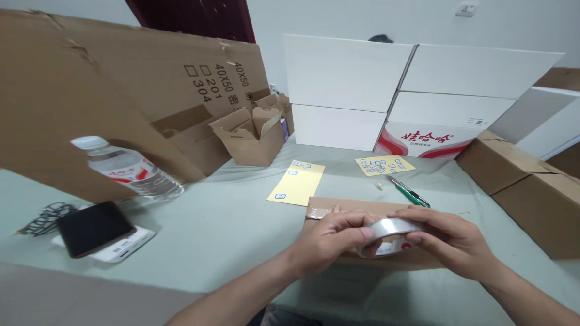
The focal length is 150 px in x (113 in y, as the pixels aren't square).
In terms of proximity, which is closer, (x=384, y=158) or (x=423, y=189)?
(x=423, y=189)

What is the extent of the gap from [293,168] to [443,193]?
50.9 cm

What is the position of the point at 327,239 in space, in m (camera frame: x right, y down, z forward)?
(0.033, 0.090, 0.133)

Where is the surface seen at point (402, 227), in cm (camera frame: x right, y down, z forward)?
(11.3, 8.8, 13.3)

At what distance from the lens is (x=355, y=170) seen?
51.3cm

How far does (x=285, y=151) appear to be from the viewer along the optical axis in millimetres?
653

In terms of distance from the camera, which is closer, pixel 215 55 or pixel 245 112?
pixel 215 55

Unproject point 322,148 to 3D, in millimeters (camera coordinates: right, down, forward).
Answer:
(146, -86, 668)

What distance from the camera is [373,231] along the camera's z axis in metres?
0.136

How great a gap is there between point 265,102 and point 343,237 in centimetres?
71.2

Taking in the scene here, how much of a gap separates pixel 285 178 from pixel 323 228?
362 mm

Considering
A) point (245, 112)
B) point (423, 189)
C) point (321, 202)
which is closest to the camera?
point (321, 202)

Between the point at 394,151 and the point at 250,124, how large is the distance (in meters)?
0.613

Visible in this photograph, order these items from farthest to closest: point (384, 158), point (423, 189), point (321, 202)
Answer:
point (384, 158)
point (423, 189)
point (321, 202)

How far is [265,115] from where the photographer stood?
63.7cm

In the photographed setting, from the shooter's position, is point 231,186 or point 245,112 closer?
point 231,186

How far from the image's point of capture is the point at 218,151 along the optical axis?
1.994 ft

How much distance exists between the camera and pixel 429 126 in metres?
0.433

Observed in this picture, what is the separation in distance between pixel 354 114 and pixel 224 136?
868mm

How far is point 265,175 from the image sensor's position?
1.770 ft

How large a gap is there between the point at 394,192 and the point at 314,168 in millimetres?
282

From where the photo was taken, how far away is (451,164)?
1.562 feet

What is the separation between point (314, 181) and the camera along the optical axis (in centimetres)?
49.4
